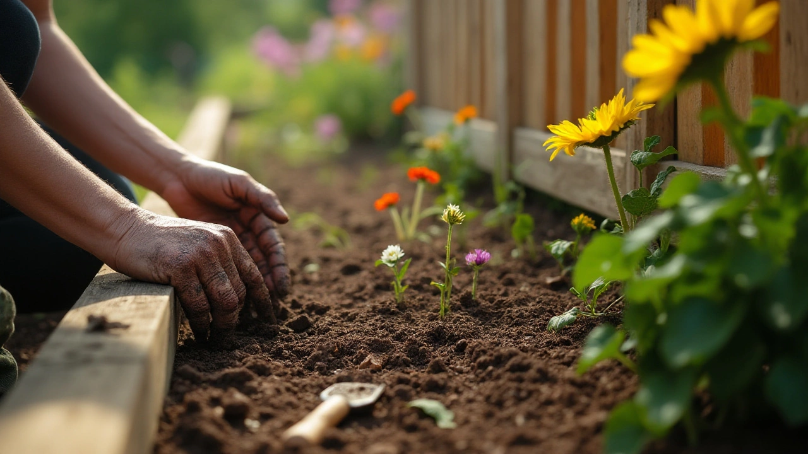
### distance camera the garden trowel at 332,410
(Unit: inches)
36.3 in.

